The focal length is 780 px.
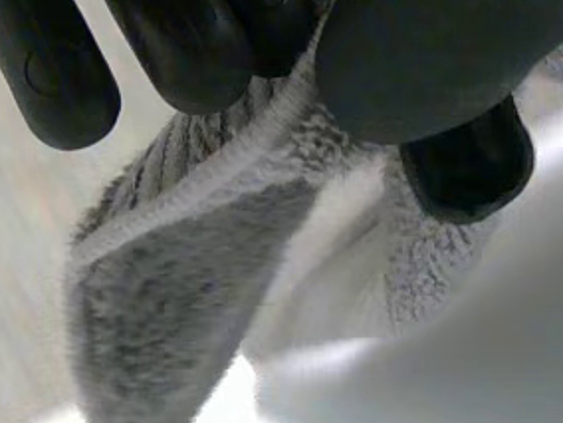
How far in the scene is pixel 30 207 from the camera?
0.57 m

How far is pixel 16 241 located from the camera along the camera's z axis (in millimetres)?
578

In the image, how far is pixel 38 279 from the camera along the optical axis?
58.7cm

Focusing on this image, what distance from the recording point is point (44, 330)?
59.7 centimetres
